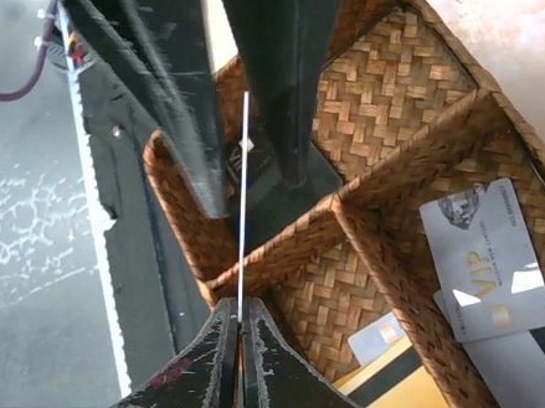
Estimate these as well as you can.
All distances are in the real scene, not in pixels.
point-to-point distance point 452,266–point 374,387	8.7 centimeters
point 61,117 to point 181,186 straight line	20.7 centimeters
point 227,228 depth from viewpoint	39.0 centimeters
farther of point 296,388 and point 61,117	point 61,117
point 452,266 distance from lens	31.8 centimeters
